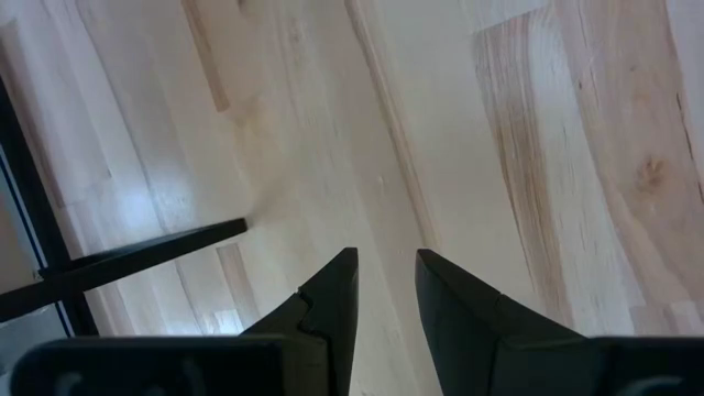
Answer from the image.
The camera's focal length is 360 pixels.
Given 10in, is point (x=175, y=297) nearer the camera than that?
No.
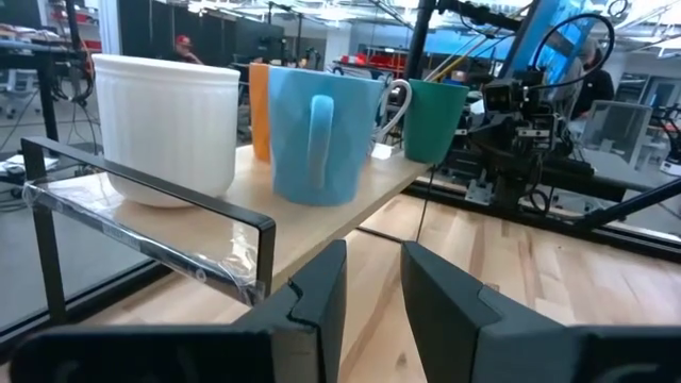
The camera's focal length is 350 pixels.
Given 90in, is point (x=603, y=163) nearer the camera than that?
Yes.
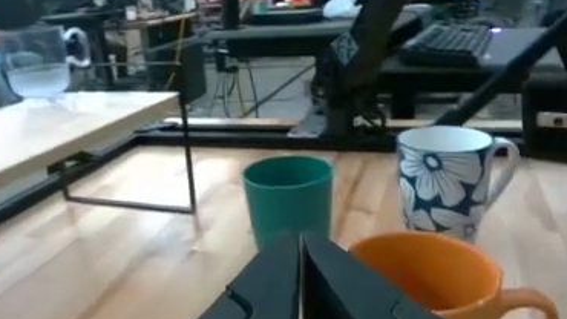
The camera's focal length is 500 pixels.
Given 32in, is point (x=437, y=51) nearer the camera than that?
No.
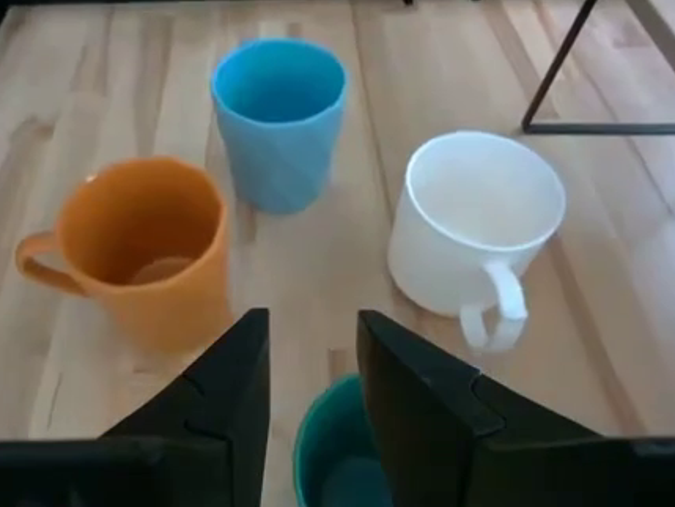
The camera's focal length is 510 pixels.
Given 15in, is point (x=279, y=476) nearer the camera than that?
Yes.
